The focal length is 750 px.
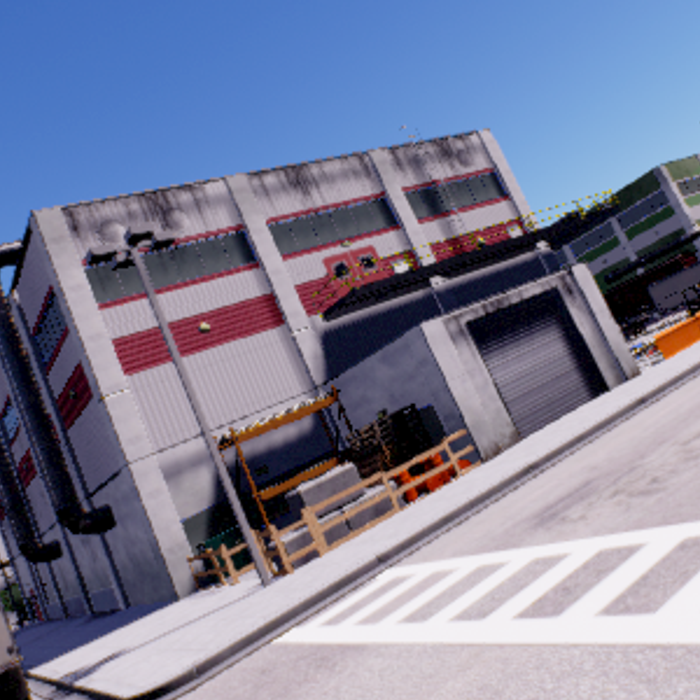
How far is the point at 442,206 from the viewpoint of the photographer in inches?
1501

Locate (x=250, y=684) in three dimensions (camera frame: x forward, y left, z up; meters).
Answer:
(12.30, 1.51, -5.09)

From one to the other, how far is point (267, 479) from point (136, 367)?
648 cm

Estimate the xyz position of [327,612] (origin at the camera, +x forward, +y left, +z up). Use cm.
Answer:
(1480, 39, -487)

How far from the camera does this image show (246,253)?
32.0m

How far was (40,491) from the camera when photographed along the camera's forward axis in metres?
43.4

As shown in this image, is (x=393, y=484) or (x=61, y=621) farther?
(x=61, y=621)

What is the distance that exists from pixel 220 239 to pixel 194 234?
1132 mm

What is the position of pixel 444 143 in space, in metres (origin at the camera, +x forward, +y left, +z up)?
(39.49, -5.16, 11.36)

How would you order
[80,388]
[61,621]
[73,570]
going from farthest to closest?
[61,621], [73,570], [80,388]

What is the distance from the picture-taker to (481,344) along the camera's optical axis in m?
26.2

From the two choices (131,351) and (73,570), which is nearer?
(131,351)

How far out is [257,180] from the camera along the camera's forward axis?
33229 mm

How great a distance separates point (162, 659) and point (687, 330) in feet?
79.7

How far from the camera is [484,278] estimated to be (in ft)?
124

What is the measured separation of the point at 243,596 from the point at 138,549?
10897 mm

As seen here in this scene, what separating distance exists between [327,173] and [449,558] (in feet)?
80.1

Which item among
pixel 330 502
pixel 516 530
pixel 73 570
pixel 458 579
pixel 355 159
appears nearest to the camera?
pixel 458 579

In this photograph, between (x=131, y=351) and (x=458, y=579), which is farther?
(x=131, y=351)

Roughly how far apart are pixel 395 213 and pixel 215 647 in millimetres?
24962

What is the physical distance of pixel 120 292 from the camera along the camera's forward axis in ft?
95.1

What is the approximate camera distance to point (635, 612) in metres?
7.74

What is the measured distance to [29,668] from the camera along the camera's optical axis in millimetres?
27634
